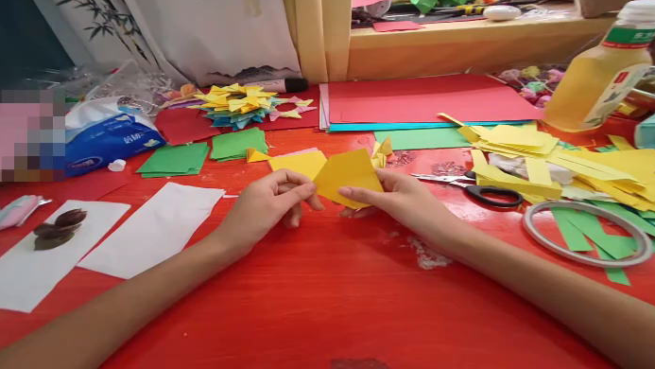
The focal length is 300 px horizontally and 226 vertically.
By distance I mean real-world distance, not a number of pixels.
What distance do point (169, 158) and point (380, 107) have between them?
35.0cm

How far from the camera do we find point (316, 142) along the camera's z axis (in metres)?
0.440

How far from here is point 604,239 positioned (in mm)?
302

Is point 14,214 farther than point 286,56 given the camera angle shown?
No

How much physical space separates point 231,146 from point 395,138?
0.246 metres

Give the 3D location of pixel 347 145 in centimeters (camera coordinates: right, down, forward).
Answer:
(2.9, -7.6, 43.2)

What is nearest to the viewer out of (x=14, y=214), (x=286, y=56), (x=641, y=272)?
(x=641, y=272)

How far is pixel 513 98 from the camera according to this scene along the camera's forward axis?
487 mm

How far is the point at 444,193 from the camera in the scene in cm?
35.1

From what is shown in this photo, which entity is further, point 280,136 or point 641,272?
point 280,136

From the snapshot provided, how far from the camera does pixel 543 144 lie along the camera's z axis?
0.377m

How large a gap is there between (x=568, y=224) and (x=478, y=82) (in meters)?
0.384

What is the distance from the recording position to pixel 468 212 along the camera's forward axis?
1.085ft

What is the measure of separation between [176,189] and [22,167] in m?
0.257

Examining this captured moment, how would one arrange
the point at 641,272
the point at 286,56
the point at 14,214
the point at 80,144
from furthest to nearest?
the point at 286,56 > the point at 80,144 > the point at 14,214 > the point at 641,272

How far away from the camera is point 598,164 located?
1.147 feet

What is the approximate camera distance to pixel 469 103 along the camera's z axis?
0.481 m

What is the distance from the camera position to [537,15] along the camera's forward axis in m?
0.491

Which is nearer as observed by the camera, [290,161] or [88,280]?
[88,280]

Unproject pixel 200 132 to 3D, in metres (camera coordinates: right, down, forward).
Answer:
(-0.207, -0.112, 0.465)

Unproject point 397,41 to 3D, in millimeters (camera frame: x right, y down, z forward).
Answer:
(125, -334, 487)

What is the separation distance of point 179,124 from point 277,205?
1.092 feet

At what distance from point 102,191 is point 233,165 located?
0.562ft
